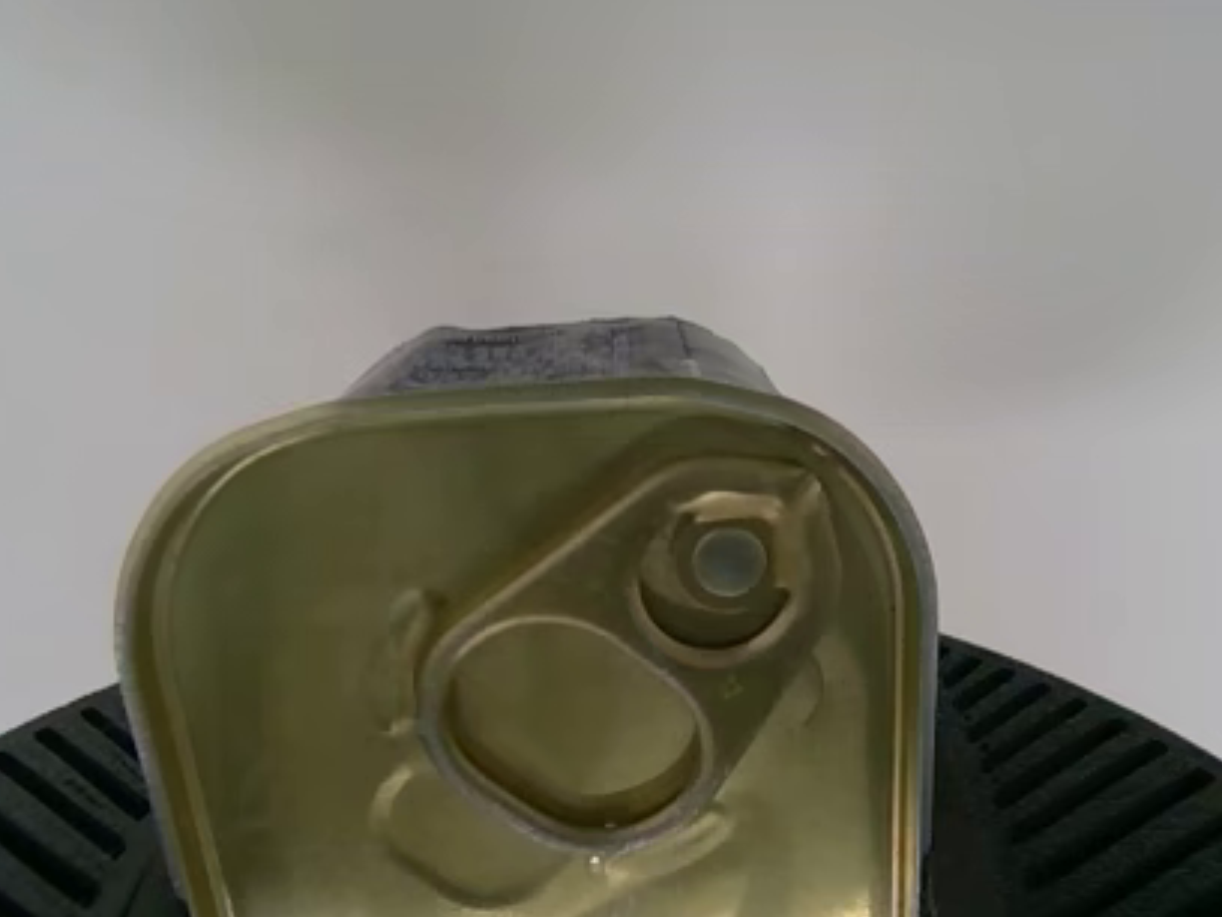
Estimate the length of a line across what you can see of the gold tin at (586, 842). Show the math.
Real size ≈ 5.3 cm
Edges: (169, 842), (917, 842)
Apparent size = 917 - 169 = 748 px
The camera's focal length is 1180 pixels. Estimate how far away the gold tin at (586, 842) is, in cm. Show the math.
Distance = focal length * real size / apparent size = 1180 * 5.3 / 748 = 8.4 cm
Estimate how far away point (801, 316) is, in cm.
22.9
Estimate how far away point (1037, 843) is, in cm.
8.4
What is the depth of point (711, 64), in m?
0.217
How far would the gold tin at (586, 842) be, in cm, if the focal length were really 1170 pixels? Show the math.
Distance = focal length * real size / apparent size = 1170 * 5.3 / 748 = 8.3 cm
